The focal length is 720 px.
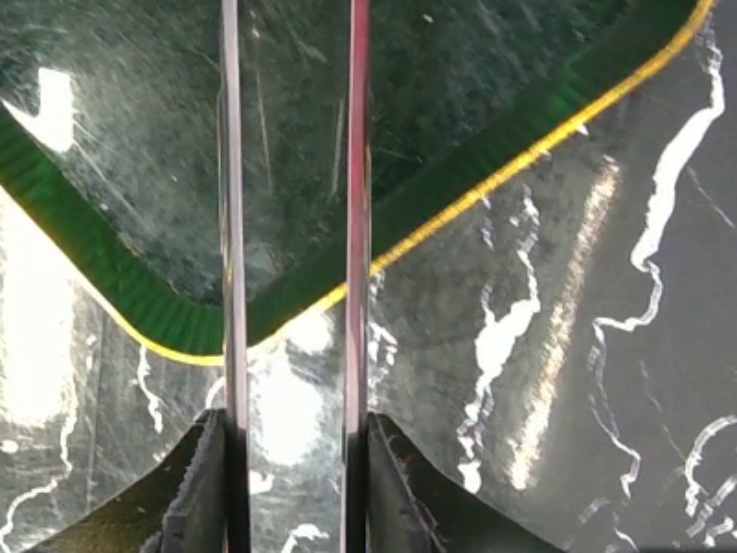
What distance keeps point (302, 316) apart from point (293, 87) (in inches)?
2.48

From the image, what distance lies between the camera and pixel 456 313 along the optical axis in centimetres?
23.0

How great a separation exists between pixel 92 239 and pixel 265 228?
5.0cm

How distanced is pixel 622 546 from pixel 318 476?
115 millimetres

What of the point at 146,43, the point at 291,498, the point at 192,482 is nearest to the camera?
the point at 192,482

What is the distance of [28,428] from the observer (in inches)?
9.15

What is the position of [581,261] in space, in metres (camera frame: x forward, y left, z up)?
(0.227, -0.065, 0.004)

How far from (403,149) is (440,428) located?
95 millimetres

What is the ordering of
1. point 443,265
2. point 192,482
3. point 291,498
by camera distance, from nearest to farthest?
point 192,482 → point 443,265 → point 291,498

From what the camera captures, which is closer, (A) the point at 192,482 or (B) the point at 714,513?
(A) the point at 192,482

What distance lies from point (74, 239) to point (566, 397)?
16.3cm

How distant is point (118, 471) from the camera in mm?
240

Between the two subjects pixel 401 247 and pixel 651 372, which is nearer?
pixel 401 247

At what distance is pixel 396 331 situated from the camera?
0.231 meters

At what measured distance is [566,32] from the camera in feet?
0.664

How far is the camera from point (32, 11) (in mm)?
189

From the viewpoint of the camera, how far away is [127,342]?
0.739 feet

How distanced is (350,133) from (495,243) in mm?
56

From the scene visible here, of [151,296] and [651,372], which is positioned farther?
[651,372]

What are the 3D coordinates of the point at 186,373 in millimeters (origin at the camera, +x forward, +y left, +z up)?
(230, 60, -32)

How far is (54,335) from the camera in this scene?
223 mm

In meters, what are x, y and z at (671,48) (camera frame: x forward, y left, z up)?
(0.185, -0.073, 0.055)

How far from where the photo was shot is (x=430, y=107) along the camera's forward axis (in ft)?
0.674
